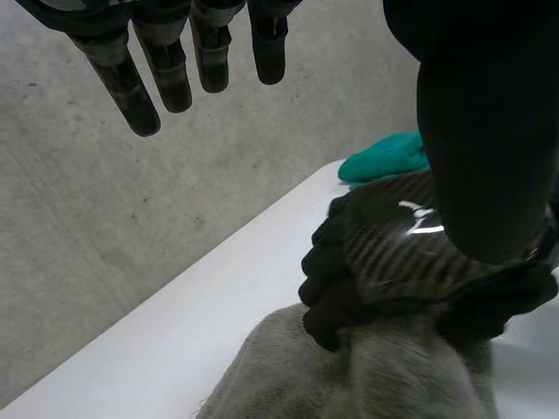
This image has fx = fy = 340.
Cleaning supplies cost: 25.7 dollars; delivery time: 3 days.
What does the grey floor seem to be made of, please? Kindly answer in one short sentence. The floor seems to be made of concrete.
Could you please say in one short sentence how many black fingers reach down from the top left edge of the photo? Four black fingers reach down from the top left edge.
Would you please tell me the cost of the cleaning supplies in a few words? 25.7 dollars
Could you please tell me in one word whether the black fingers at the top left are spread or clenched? Spread
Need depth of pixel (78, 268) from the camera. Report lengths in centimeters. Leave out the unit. 60.4
